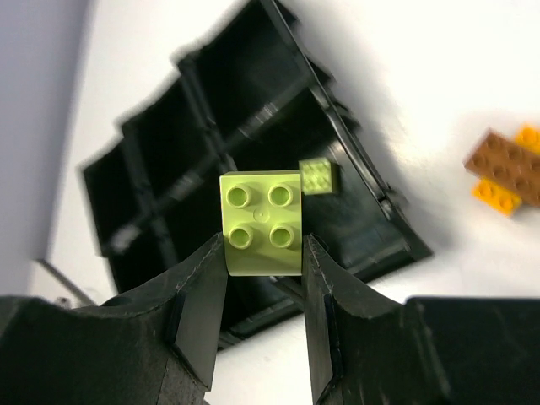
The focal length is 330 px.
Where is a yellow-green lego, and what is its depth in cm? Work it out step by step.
Position in the image: (261, 202)
Opposite edges: (260, 171), (262, 275)
Size in the image = √((262 − 260)² + (275 − 171)²) = 104 px
True size ≈ 4.4 cm
Depth = focal length × true size ÷ size in the image = 330 × 4.4 ÷ 104 = 14.0 cm
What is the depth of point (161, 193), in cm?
39.7
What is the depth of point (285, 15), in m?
0.35
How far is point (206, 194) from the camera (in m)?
0.38
